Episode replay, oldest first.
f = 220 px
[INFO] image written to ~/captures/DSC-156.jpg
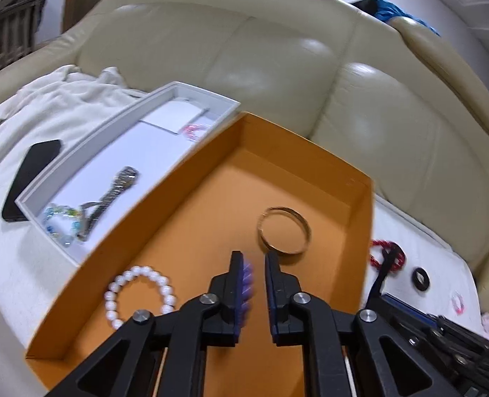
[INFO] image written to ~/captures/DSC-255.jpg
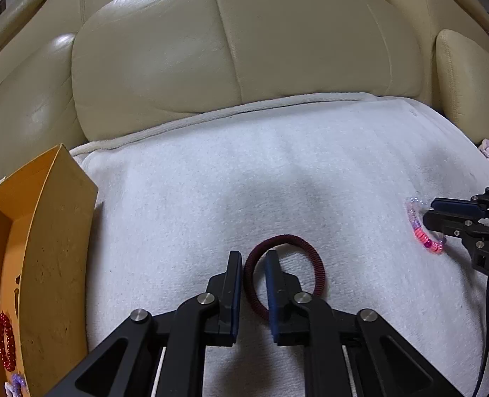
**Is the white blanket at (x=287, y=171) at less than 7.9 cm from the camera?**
no

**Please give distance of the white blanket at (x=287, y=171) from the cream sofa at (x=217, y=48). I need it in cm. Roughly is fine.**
18 cm

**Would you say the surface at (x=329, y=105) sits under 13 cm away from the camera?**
no

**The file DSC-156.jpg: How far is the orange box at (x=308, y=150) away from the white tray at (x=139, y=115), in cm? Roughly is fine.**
27 cm

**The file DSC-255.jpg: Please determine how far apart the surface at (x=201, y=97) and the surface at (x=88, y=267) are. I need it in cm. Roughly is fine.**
22 cm

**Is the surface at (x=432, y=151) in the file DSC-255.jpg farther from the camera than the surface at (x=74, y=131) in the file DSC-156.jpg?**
no

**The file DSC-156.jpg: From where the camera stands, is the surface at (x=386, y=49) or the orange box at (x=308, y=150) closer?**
the orange box at (x=308, y=150)

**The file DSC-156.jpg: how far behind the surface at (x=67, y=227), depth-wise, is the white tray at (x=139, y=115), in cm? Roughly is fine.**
13 cm

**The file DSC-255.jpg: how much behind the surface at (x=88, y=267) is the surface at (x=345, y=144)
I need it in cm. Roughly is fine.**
6 cm

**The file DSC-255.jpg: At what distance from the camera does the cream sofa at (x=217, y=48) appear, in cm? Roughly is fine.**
21 cm

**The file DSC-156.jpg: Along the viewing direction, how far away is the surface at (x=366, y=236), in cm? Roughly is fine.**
20 cm

